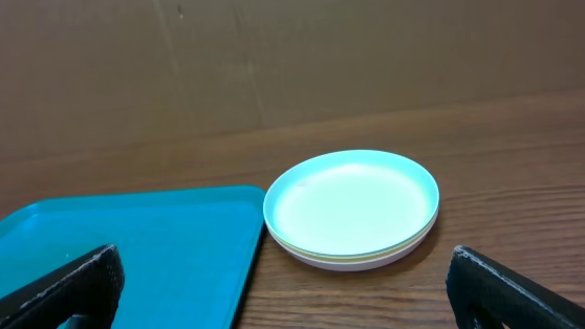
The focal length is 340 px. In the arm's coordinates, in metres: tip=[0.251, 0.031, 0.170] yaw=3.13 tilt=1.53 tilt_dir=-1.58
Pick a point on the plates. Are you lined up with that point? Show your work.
Plates: pixel (352, 209)
Spot straight below the gripper: below the image
Offset right in the image: about 0.041 m
Offset up in the image: about 0.230 m
Image right, in the arm's axes = (cos(yaw), sin(yaw)) = (cos(3.13), sin(3.13)) = (-1.000, 0.012)
Image up, in the arm's axes = (-sin(yaw), cos(yaw)) = (-0.012, -1.000)
Move = offset right * image right + offset up * image up = 0.041 * (-1.000, 0.012) + 0.230 * (-0.012, -1.000) = (-0.044, -0.230) m
Goal = tip + move = (0.251, 0.031) + (-0.044, -0.230) = (0.207, -0.199) m
Length of the move = sqrt((-0.044)^2 + (-0.230)^2) = 0.234 m
Lined up (within 0.02 m)? 0.234 >= 0.02, so no
